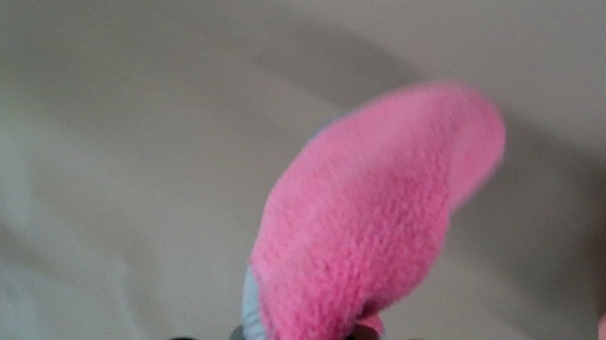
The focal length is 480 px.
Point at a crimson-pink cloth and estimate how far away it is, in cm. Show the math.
Position in the image: (357, 213)
Opposite edges: (297, 157), (422, 279)
Size in the image = √((422 − 297)² + (279 − 157)²) = 175 px
Actual size ≈ 6.9 cm
Depth = focal length × actual size / size in the image = 480 × 6.9 / 175 = 18.9 cm
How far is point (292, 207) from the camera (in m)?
0.182
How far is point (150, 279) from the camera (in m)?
0.603
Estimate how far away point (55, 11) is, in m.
0.539
